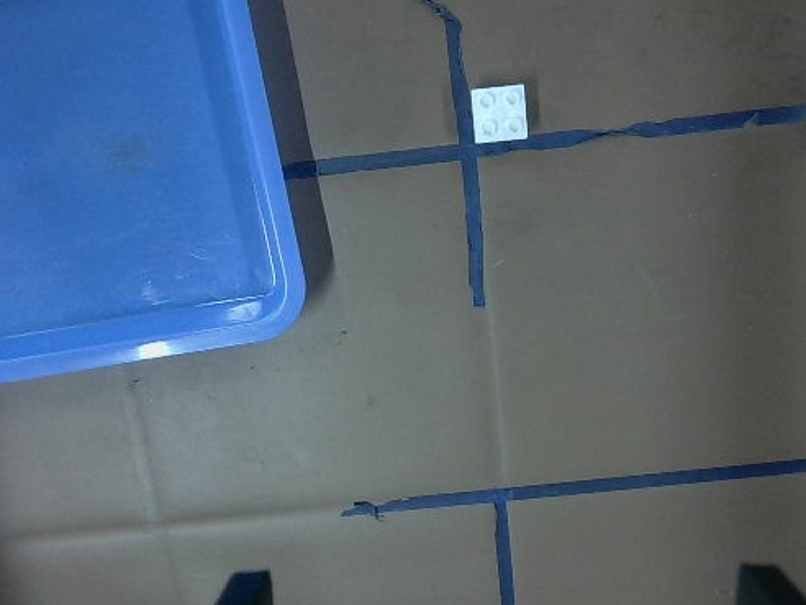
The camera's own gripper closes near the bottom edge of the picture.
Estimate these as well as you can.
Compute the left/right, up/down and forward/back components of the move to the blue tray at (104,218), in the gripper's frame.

left: 234 mm, up: 86 mm, forward: 341 mm

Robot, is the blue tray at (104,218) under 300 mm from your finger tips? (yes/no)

no

